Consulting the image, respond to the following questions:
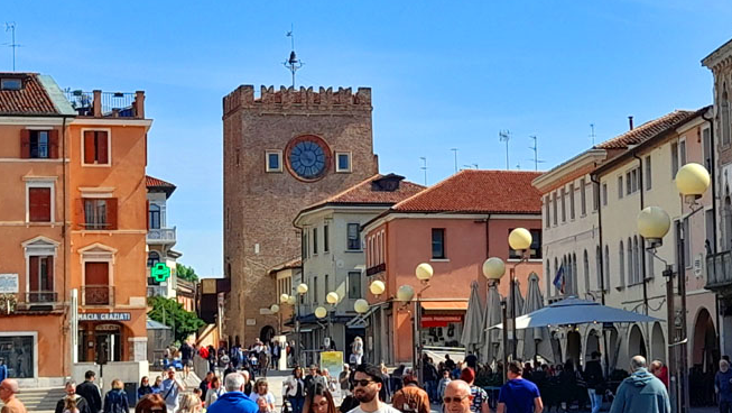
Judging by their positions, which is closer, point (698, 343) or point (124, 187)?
point (698, 343)

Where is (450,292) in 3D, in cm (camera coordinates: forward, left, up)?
(7720, -418, -426)

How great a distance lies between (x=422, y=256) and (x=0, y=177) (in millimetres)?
23455

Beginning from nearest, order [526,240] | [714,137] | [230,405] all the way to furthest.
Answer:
[230,405]
[526,240]
[714,137]

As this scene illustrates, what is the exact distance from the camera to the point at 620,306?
54304mm

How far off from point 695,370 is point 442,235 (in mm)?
36168

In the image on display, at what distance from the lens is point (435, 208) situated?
77.7 metres

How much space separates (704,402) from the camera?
41.4 m

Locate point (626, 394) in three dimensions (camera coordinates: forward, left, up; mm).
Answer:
(16360, -2732, -1973)

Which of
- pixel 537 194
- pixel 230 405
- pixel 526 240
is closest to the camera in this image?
pixel 230 405

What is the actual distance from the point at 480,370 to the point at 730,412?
10816mm

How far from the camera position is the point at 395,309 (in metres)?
78.2

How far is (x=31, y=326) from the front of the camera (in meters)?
61.9

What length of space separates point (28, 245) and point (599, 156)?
2308cm

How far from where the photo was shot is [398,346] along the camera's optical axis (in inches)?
3061

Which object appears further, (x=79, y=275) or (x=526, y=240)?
(x=79, y=275)

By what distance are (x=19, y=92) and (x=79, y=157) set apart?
376cm

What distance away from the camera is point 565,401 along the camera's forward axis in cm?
3986

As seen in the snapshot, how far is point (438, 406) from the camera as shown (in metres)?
45.5

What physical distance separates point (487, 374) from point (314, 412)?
29127mm

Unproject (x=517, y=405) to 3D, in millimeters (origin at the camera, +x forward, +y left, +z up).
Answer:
(19603, -1908, -2509)

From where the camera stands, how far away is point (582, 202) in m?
60.7

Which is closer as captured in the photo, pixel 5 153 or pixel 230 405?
pixel 230 405
